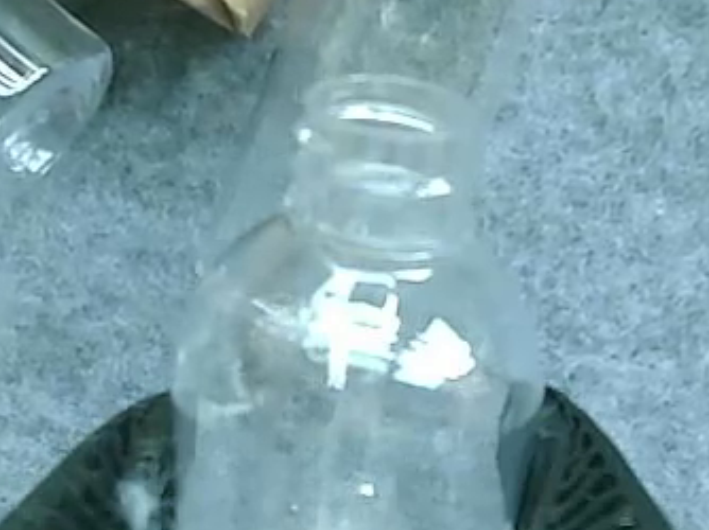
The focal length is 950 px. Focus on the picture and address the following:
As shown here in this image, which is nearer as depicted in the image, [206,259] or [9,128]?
[9,128]

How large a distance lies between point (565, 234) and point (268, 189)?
6.2 cm

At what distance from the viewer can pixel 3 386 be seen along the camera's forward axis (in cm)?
19.8

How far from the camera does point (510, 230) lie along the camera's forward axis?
7.75 inches

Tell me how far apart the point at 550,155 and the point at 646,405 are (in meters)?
0.056

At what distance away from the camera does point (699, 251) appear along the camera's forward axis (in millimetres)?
198

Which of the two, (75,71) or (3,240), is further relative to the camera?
(3,240)

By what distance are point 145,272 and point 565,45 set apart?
0.320 ft

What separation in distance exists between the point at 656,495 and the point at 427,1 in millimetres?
114

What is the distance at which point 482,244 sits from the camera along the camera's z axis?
197 mm

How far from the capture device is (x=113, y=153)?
19.4 centimetres

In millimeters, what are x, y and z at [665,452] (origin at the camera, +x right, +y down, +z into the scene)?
(66, 40, 202)

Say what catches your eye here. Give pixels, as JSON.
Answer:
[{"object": "clear bottle", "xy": [349, 369]}]

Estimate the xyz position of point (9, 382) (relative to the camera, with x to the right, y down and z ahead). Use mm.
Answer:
(-71, 24, 198)

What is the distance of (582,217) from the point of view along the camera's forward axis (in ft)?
0.646

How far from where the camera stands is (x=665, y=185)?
0.196 m

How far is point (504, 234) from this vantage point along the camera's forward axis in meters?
0.197
